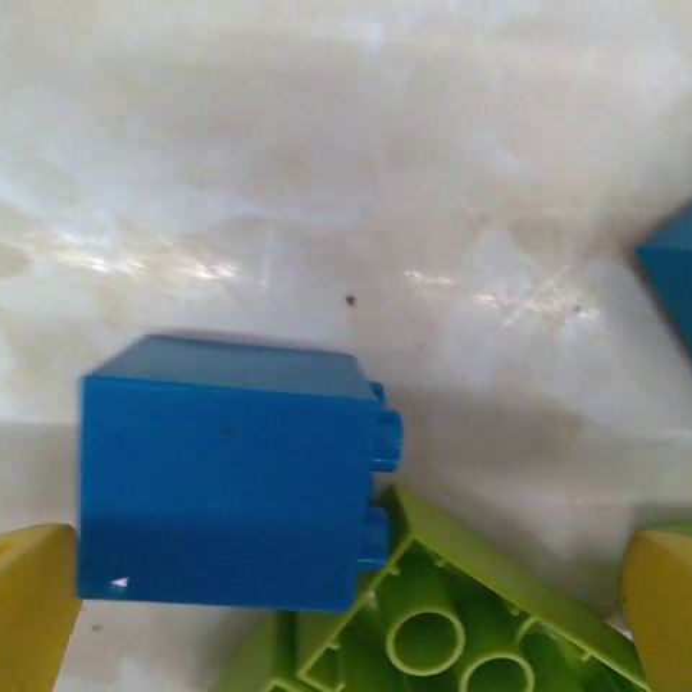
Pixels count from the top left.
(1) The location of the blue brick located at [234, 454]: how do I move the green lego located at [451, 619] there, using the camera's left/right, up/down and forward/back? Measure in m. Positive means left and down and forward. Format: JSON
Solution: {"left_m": 0.033, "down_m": -0.031, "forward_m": -0.018}
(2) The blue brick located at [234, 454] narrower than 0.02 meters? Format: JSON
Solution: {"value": false}
